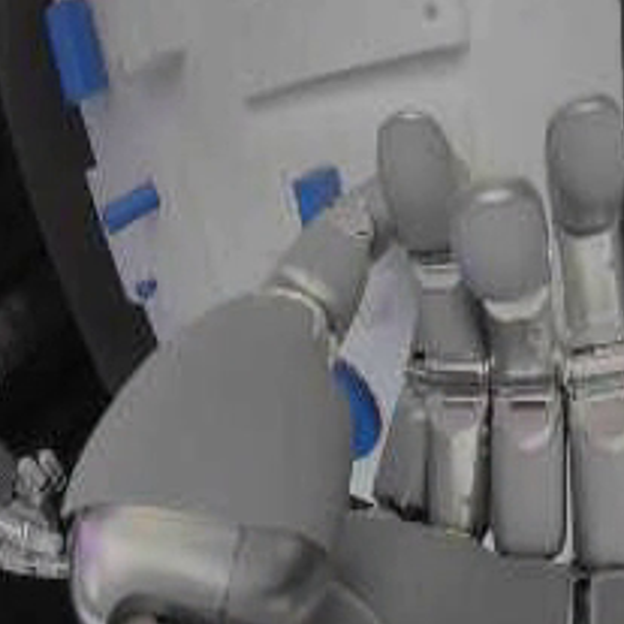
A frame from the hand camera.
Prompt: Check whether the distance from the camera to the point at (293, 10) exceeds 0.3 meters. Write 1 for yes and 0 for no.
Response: 0

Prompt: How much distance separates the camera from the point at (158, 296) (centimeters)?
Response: Close to 32.6 centimeters.

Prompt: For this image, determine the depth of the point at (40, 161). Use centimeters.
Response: Depth: 48.1 centimeters.

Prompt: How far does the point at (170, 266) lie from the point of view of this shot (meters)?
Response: Estimated at 0.290 meters.

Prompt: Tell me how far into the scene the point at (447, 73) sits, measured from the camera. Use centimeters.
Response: The point at (447, 73) sits about 12.6 centimeters away.

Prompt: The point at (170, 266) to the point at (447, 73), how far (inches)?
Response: 8.9 inches

